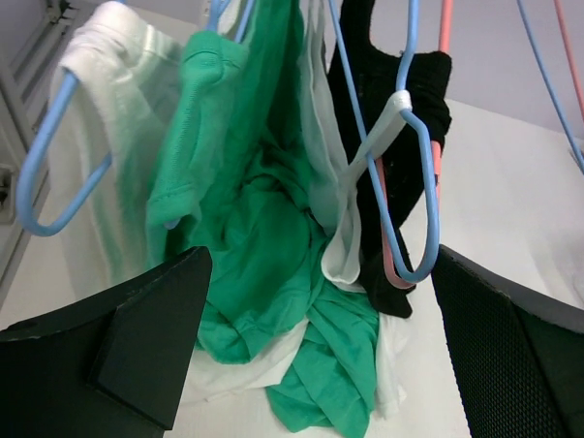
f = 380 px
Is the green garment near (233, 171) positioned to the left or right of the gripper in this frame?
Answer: Left, no doubt.
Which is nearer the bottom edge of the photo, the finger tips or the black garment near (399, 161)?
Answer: The finger tips are nearer the bottom of the photo than the black garment near (399, 161).
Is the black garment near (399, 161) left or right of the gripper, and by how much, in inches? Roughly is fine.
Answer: That's 2 inches right.
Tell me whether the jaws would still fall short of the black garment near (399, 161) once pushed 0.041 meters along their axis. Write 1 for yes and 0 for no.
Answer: 1
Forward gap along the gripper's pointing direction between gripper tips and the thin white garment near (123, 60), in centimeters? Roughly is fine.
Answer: About 4 centimeters along the axis.
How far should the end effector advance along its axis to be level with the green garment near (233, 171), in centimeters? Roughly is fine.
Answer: Estimated 19 centimeters.
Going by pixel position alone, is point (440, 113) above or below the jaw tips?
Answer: Point (440, 113) appears above the jaw tips in the picture.
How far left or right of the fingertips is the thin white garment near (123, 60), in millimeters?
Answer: It's 66 millimeters left.
